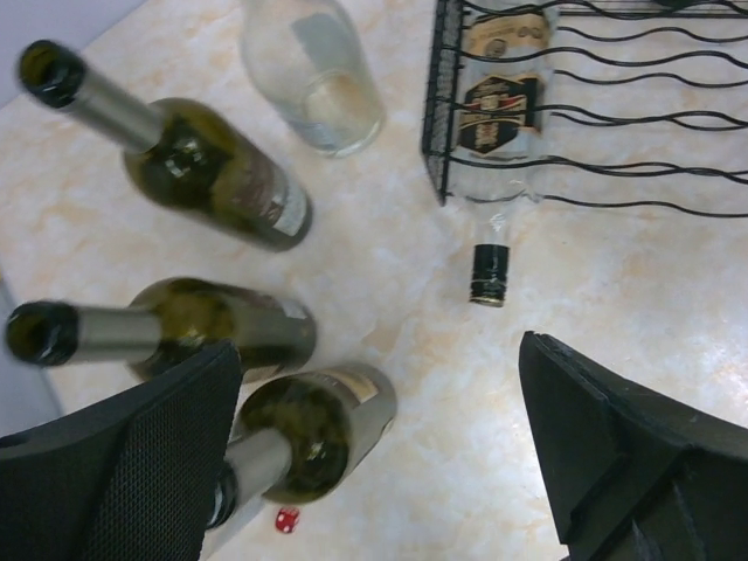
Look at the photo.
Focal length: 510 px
Suppose the image is rotated so its right edge becomes the top edge. Would the wine bottle at pixel column 196, row 166 be above or below the black cap at pixel column 489, row 277?

below

If the arm adds an item to the left end of the row formed by the wine bottle at pixel column 196, row 166 and the black cap at pixel column 489, row 277, which one does it go next to, the black cap at pixel column 489, row 277 or the wine bottle at pixel column 196, row 166?

the wine bottle

